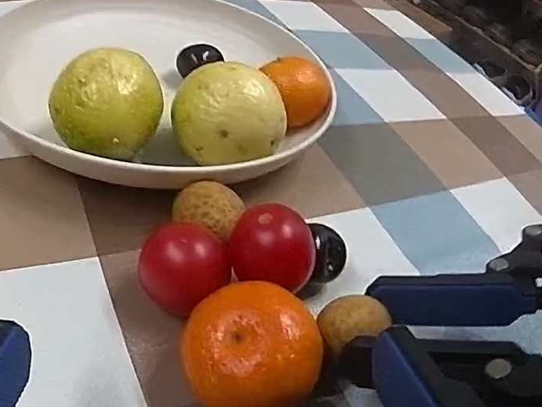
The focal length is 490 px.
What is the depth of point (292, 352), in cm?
12.5
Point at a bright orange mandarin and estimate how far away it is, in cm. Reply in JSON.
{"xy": [249, 342], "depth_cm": 12.6}
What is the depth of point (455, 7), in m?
1.393
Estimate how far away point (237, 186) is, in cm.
22.1
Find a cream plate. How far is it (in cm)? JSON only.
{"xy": [30, 43], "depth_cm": 26.8}
